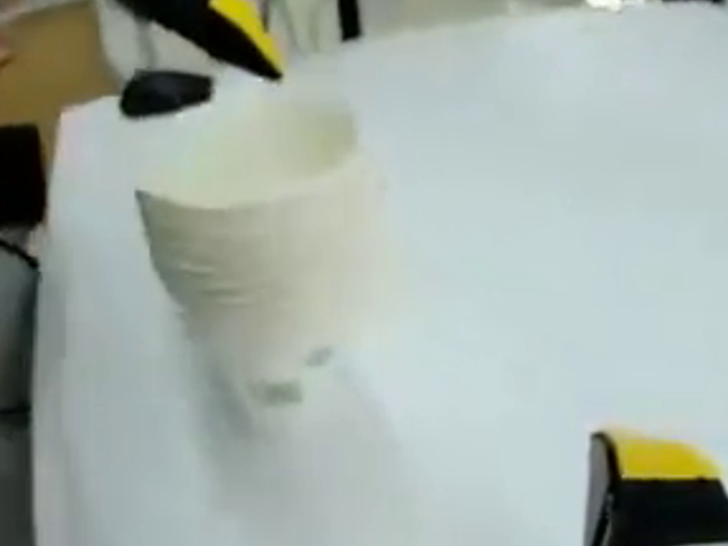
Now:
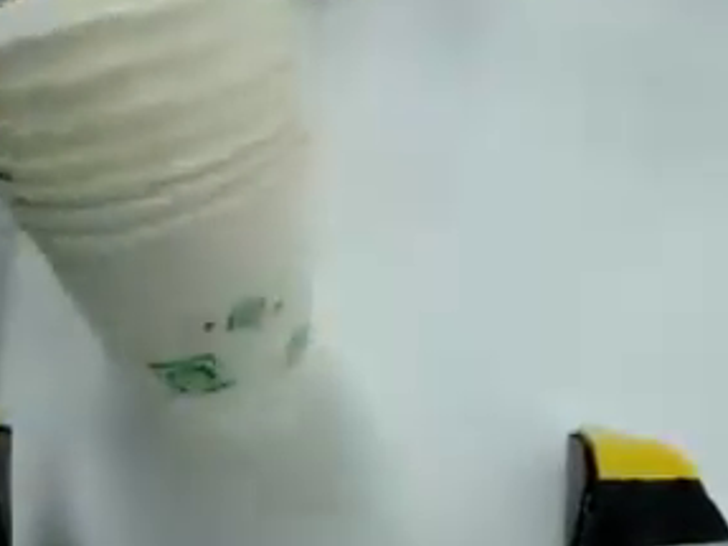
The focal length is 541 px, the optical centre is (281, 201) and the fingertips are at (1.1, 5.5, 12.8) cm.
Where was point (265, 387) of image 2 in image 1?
[317, 396]
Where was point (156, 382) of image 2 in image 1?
[219, 392]
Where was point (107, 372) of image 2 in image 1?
[178, 383]
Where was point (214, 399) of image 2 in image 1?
[271, 408]
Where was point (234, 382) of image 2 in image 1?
[291, 393]
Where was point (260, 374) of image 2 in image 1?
[313, 386]
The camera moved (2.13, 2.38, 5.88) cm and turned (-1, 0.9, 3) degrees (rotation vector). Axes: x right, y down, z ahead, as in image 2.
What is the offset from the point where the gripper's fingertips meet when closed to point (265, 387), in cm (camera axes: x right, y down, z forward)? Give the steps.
In image 1: (317, 396)
Lens distortion: too large to triangulate
Estimated depth ≈ 14.5 cm
Right of the camera ≈ -0.5 cm
Down from the camera ≈ 5.2 cm
Offset = (right, down, depth) − fingertips = (-0.5, 5.2, 14.5) − (1.1, 5.5, 12.8) = (-1.6, -0.3, 1.7) cm
Would the fingertips close on that exact spot? no
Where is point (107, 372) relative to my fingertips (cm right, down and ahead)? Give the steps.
In image 1: (178, 383)
Lens distortion: too large to triangulate
Estimated depth ≈ 16.5 cm
Right of the camera ≈ -5.7 cm
Down from the camera ≈ 5.6 cm
Offset = (right, down, depth) − fingertips = (-5.7, 5.6, 16.5) − (1.1, 5.5, 12.8) = (-6.8, 0.1, 3.7) cm
Would the fingertips close on that exact spot? no
